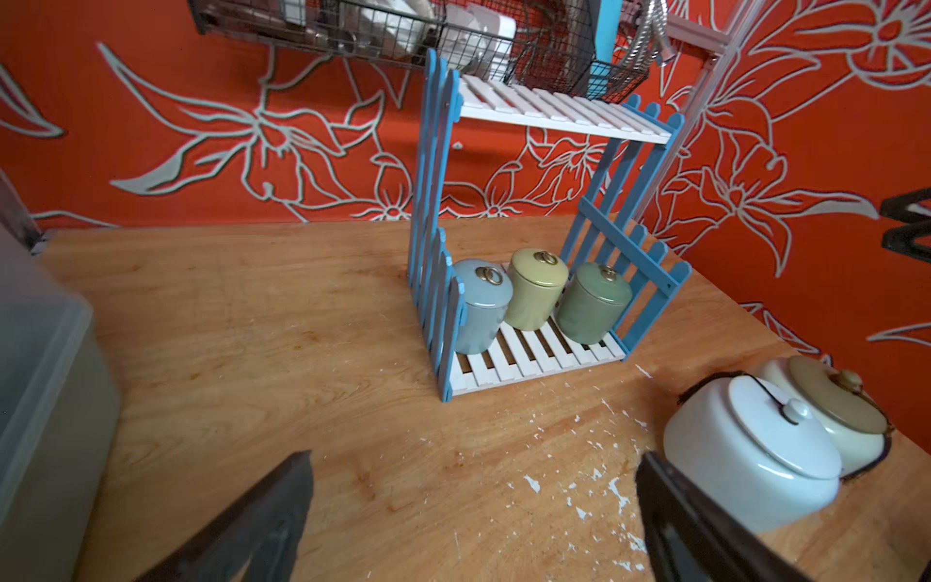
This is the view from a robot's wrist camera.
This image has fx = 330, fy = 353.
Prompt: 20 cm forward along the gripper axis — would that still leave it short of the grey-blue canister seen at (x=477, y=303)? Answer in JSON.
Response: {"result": true}

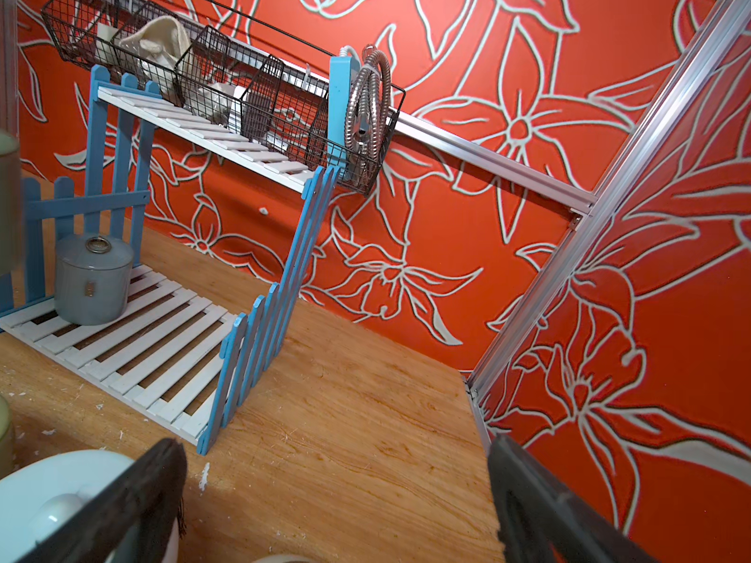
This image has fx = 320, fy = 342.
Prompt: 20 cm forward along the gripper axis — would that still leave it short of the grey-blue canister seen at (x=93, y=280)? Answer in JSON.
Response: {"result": true}

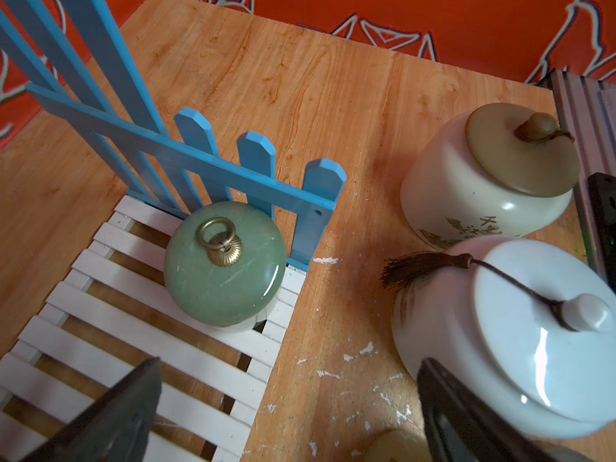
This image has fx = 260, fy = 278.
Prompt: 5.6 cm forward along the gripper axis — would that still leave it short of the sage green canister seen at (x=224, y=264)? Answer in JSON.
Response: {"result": true}

